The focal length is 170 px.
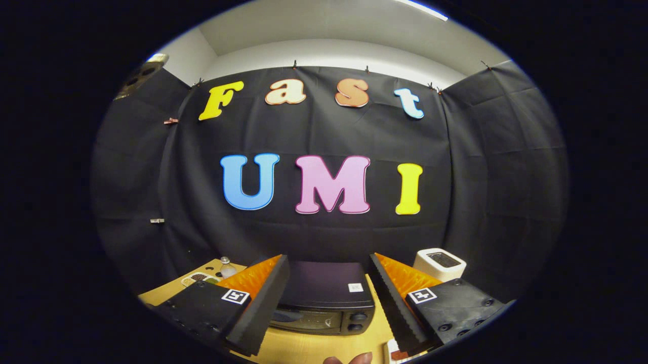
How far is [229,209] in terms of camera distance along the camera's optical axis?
77.6 centimetres

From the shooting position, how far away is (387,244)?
2.631 feet

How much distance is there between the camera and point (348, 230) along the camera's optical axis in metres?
0.797

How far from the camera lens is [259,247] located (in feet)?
2.557

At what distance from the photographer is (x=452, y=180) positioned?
0.836m

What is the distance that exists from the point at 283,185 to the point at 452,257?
2.684 feet

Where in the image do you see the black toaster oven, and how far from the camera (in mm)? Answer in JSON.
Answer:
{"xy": [324, 299], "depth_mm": 271}

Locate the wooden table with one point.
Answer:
[308, 348]

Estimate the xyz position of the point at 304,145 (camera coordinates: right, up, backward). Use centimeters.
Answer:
(-12.2, 24.7, -80.1)

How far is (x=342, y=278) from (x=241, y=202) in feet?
2.193

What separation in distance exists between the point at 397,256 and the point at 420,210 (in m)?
0.320

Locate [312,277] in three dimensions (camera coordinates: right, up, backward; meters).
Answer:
(-0.042, -0.260, -0.363)

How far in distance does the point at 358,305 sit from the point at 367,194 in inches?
24.63

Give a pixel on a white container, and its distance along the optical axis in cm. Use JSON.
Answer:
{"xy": [439, 264], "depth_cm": 40.3}

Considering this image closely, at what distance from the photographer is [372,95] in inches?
32.53

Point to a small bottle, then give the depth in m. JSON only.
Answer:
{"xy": [227, 267], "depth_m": 0.413}

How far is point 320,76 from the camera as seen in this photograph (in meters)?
0.804

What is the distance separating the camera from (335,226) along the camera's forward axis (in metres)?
0.797

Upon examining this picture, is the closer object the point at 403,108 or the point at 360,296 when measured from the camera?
the point at 360,296

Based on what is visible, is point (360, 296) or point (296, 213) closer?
point (360, 296)

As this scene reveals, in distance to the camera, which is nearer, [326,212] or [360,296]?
[360,296]
